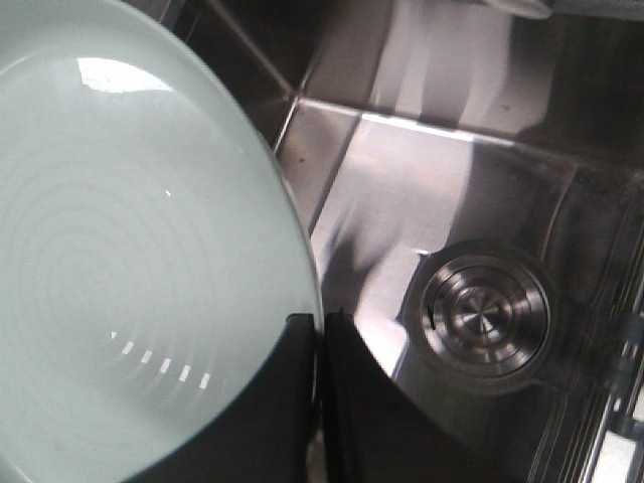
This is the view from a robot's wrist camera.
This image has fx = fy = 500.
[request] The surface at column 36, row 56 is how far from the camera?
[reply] I'd estimate 6.6 inches.
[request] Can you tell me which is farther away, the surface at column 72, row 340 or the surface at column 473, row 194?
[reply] My answer is the surface at column 473, row 194.
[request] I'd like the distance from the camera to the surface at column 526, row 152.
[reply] The camera is 19.3 inches from the surface at column 526, row 152.
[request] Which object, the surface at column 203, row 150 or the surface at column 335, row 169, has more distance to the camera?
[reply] It would be the surface at column 335, row 169.
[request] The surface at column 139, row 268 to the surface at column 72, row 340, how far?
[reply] I get 1.6 inches.
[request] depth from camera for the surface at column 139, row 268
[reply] 6.7 inches or so.
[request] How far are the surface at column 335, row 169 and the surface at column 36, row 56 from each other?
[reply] Close to 16.7 inches.
